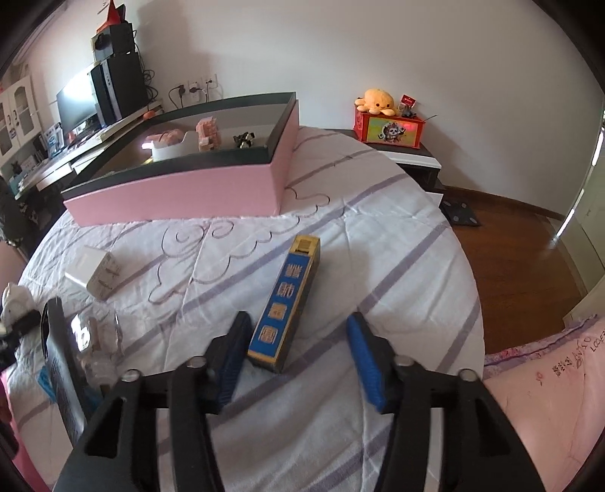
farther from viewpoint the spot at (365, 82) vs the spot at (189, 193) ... The spot at (365, 82)
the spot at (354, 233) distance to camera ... 16.3 cm
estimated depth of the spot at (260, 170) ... 15.3 cm
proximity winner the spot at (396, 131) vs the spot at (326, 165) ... The spot at (326, 165)
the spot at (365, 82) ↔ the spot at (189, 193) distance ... 121.3 cm
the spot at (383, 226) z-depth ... 16.6 cm
